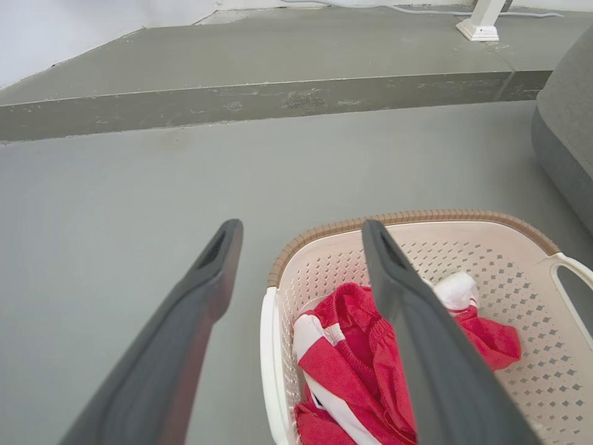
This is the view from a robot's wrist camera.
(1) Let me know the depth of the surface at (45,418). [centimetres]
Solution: 31.5 cm
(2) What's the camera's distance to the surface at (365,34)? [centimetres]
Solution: 63.6 cm
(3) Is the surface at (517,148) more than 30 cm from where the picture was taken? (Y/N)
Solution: Y
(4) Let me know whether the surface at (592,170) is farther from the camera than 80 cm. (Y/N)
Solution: N
